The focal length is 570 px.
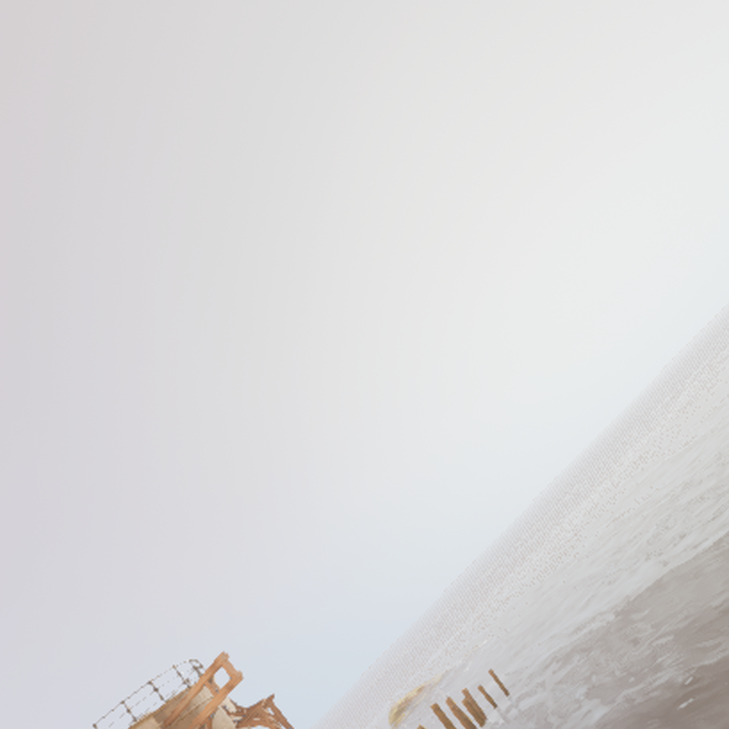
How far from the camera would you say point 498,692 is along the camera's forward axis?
27896mm

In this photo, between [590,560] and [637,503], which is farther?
[637,503]

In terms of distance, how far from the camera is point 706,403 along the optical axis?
180ft

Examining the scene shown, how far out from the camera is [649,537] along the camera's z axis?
28.1 m

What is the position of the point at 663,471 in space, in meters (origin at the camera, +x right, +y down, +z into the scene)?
(23.46, 8.53, 42.13)

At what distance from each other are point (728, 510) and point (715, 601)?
23.9ft

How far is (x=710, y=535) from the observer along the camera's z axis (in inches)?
796

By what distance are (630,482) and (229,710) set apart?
46.7m

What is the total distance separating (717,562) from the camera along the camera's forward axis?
17379 mm

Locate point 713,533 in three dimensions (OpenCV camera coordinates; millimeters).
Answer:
(13230, 6468, 20044)

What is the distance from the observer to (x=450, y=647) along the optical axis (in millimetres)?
68845

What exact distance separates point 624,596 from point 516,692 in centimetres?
703

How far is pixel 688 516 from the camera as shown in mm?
25127

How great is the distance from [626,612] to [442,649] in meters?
61.9

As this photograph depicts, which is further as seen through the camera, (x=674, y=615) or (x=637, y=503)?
(x=637, y=503)

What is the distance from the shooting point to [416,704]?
41747 millimetres

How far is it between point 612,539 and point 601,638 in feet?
57.9

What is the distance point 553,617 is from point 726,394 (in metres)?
29.4

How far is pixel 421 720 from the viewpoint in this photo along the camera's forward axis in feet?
129

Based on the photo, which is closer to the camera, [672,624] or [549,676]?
[672,624]

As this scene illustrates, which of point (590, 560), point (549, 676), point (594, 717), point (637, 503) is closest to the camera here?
point (594, 717)

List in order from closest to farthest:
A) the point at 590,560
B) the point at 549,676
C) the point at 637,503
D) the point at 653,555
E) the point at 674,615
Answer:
the point at 674,615 < the point at 549,676 < the point at 653,555 < the point at 590,560 < the point at 637,503

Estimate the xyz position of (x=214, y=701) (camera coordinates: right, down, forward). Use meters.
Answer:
(-4.66, 10.74, 17.59)
